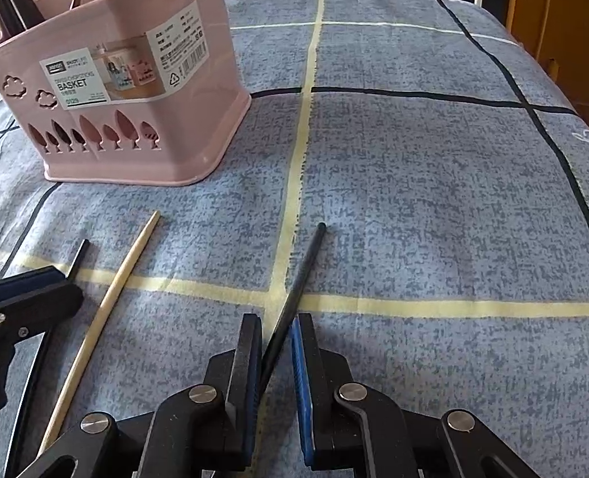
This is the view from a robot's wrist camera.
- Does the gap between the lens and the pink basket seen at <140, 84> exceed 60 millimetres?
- yes
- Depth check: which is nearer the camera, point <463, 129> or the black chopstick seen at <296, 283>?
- the black chopstick seen at <296, 283>
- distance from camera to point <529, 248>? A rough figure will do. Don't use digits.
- one hundred thirty-four millimetres
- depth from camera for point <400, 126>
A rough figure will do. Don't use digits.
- one hundred ninety-one millimetres
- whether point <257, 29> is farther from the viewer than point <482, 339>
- yes
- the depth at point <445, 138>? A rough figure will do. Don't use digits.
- one hundred eighty-two millimetres
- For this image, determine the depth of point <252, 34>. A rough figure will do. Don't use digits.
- three hundred eight millimetres
